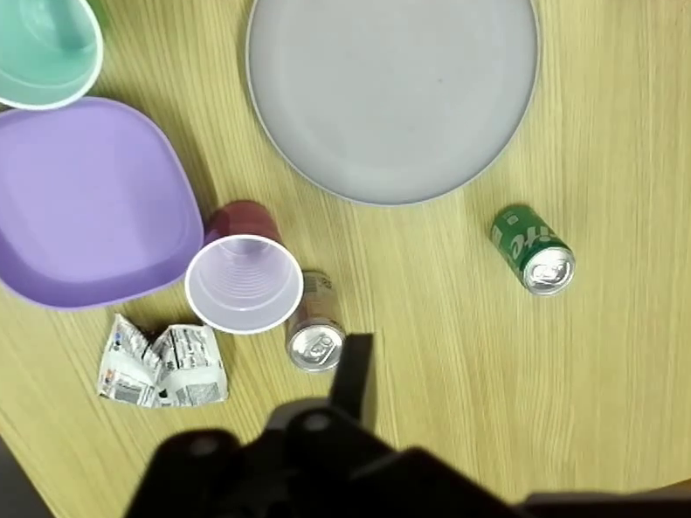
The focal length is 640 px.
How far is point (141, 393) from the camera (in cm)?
65.2
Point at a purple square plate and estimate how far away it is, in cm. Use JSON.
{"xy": [73, 203], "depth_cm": 56.7}
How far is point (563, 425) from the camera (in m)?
0.861
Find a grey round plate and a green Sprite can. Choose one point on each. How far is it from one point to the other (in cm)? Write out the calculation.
Grey round plate: pixel (395, 82), depth ≈ 58.6 cm
Green Sprite can: pixel (532, 247), depth ≈ 60.2 cm
Offset in the image plane ≈ 19.8 cm
Depth offset = 60.2 - 58.6 = 1.6 cm
Distance = √(offset in the image plane² + depth offset²) = √(19.8² + 1.6²) = 19.9 cm
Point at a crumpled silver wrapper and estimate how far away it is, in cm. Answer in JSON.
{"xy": [164, 366], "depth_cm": 63.5}
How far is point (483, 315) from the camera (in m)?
0.742
